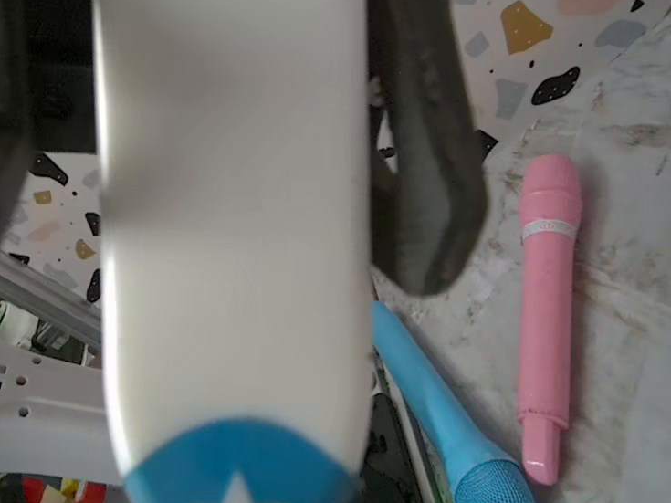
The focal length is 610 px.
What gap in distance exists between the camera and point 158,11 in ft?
0.218

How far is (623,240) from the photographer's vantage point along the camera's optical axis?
484mm

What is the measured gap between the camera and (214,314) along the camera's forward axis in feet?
0.223

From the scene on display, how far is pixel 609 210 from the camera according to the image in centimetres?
50.3

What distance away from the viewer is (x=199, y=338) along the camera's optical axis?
0.068 metres

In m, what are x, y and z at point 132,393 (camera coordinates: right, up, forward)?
(-0.023, -0.015, 0.066)

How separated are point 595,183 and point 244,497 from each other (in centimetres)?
51.2

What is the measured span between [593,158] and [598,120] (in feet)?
0.124

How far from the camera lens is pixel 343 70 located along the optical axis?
0.232 ft

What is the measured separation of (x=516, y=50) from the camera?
623 mm

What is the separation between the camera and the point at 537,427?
1.399ft

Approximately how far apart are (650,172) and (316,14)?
48.9 centimetres

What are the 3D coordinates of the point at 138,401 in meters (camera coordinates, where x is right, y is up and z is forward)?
(-0.022, -0.016, 0.066)

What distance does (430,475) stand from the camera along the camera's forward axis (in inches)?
19.28

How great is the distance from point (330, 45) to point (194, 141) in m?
0.018

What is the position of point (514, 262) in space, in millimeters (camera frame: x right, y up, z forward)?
(144, -8, 538)
